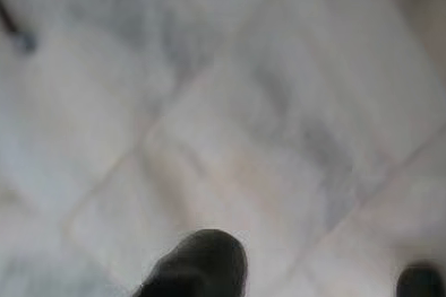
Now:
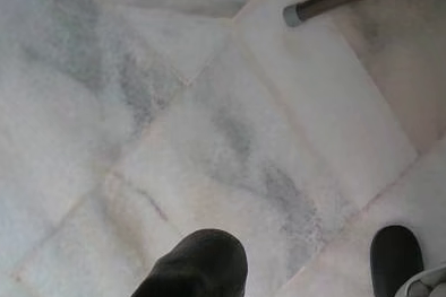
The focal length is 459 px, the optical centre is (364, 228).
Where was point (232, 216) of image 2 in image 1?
[271, 172]
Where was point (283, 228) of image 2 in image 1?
[321, 185]
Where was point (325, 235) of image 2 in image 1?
[363, 192]
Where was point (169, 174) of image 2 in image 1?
[209, 130]
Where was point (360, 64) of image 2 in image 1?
[400, 17]
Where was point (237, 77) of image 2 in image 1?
[276, 32]
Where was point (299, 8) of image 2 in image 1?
out of view
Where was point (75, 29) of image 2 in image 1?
out of view
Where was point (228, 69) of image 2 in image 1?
[267, 24]
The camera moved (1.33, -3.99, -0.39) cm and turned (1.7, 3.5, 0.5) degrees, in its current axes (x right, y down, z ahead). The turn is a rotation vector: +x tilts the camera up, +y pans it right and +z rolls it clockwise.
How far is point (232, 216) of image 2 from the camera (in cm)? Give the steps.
In image 1: (271, 172)
Lens distortion: small
Corrected for the turn = (271, 172) rotated by (-1.7, -3.5, -0.5) degrees = (241, 186)
Shift in y = 186 - 216 = -30 px
Pixels from centre = 186 - 228 = -42 px
Depth = (focal length * move down - pixels from centre * move ahead) / shift = (459 * (-3.99) - (-42) * (-0.39)) / (-30) = (-1831.41 - 16.38) / (-30) = -1847.79 / (-30) = 61.6 cm
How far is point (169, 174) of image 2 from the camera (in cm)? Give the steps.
In image 1: (209, 130)
Lens distortion: small
Corrected for the turn = (209, 130) rotated by (-1.7, -3.5, -0.5) degrees = (177, 144)
Shift in y = 144 - 174 = -30 px
Pixels from centre = 144 - 228 = -84 px
Depth = (focal length * move down - pixels from centre * move ahead) / shift = (459 * (-3.99) - (-84) * (-0.39)) / (-30) = (-1831.41 - 32.76) / (-30) = -1864.17 / (-30) = 62.1 cm
